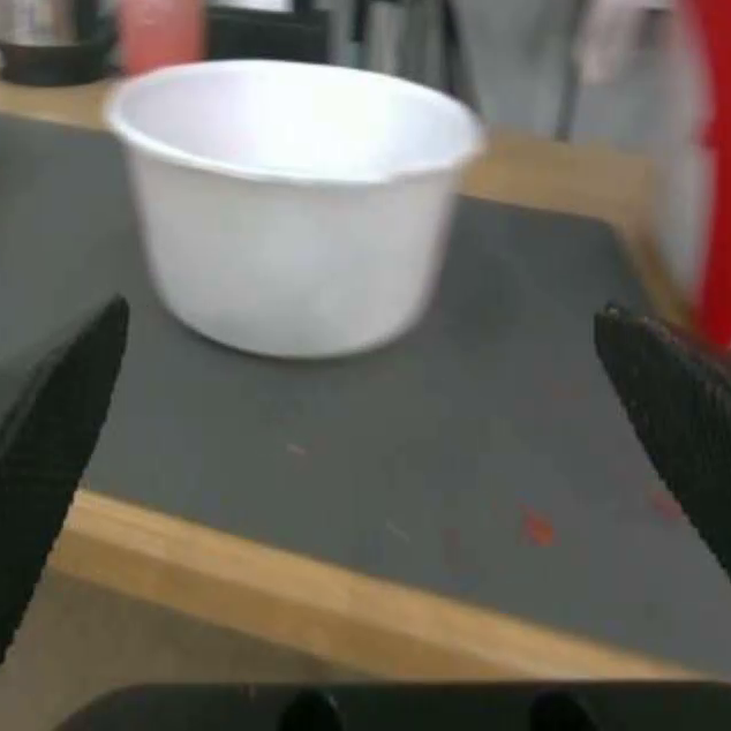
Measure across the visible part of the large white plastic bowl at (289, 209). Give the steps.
Real size ≈ 18.2 cm
Edge pixels: (135, 195), (448, 225)
Apparent size = sqrt((448 - 135)^2 + (225 - 195)^2) = 314 px
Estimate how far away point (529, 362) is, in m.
0.341
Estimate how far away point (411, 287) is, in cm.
33.6
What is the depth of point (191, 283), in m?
0.316
